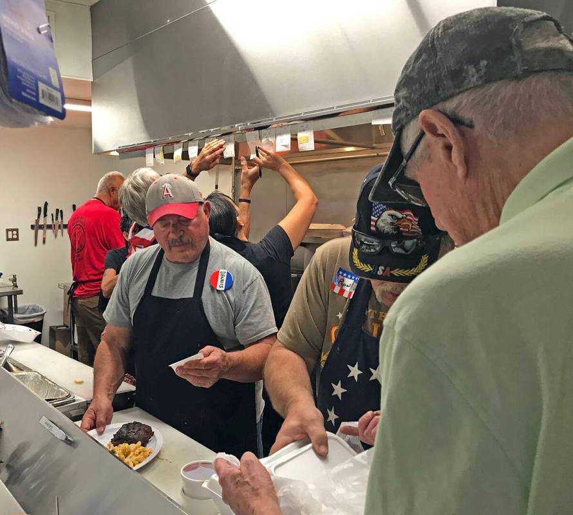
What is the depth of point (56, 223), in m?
6.520
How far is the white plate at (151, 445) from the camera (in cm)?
172.9
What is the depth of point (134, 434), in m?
1.699
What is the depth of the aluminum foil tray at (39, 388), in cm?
212.3
